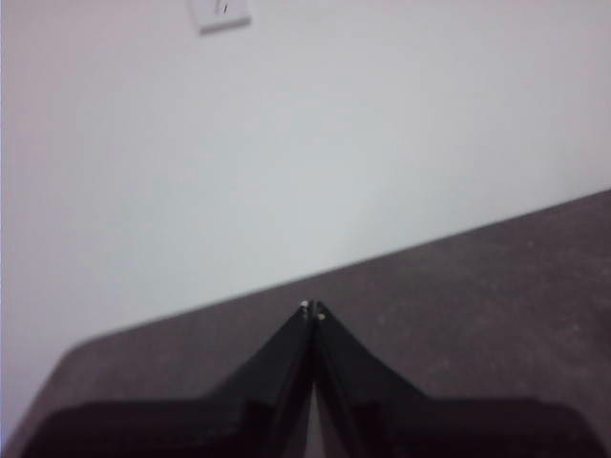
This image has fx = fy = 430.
the surface at (x=15, y=21) observed depth (centimetres) = 62.8
d(the surface at (x=592, y=130), the surface at (x=416, y=353)) (centimetres) = 65.4
depth to the surface at (x=115, y=77) (centimetres) = 67.7
lens-to-surface at (x=26, y=80) distance (centimetres) = 65.3
deeper object, the surface at (x=592, y=130) vs the surface at (x=416, y=353) = surface at (x=592, y=130)
